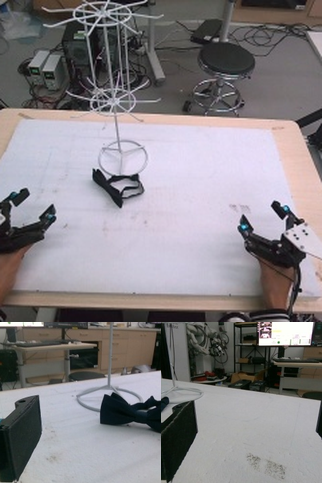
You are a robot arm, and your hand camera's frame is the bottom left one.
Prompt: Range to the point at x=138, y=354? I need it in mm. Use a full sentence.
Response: Looking through the camera, the point at x=138, y=354 is about 3264 millimetres away.

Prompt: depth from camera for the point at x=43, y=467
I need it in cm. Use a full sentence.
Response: The distance between the lens and the point at x=43, y=467 is 18.3 centimetres.

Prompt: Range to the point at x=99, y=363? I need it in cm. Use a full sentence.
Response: The distance from the camera to the point at x=99, y=363 is 300.7 centimetres.

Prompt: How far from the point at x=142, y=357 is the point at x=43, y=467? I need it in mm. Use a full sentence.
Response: The direct distance between the point at x=43, y=467 and the point at x=142, y=357 works out to 3561 millimetres.

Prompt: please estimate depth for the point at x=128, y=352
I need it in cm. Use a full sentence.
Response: In camera coordinates, the point at x=128, y=352 has a depth of 314.3 centimetres.

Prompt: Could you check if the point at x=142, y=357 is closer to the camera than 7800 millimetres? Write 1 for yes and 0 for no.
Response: 1

